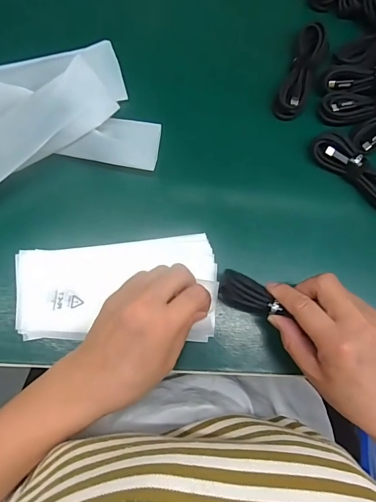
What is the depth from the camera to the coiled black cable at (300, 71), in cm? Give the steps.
Opposite edges: (319, 22), (283, 120)
Actual size parallel to the image plane ~ 11.0 cm
Apparent size = sqrt((319 - 283)**2 + (120 - 22)**2) = 104 px
Focal length ~ 380 px
Depth = focal length * actual size / apparent size = 380 * 11.0 / 104 = 40.2 cm
